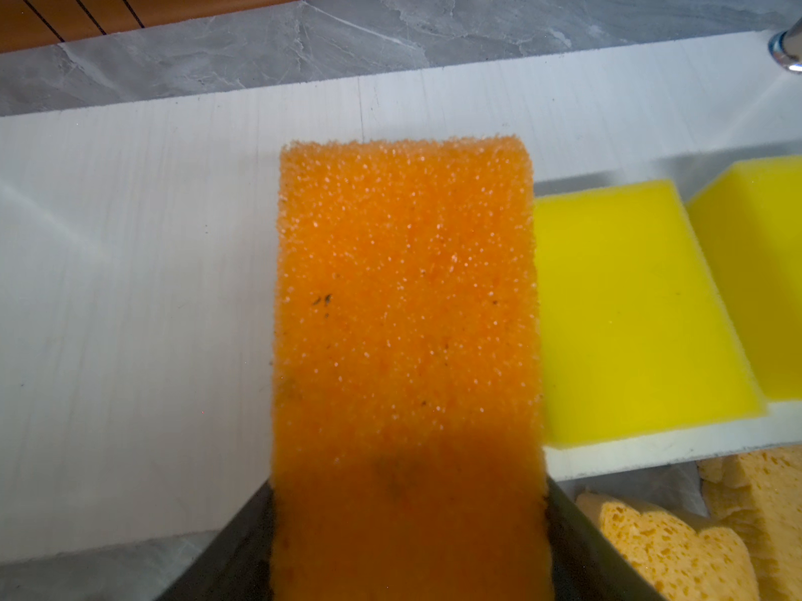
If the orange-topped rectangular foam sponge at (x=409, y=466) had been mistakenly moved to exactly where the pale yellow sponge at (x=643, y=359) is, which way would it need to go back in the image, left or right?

left

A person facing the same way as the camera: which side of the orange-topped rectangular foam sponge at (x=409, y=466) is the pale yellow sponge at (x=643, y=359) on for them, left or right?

right

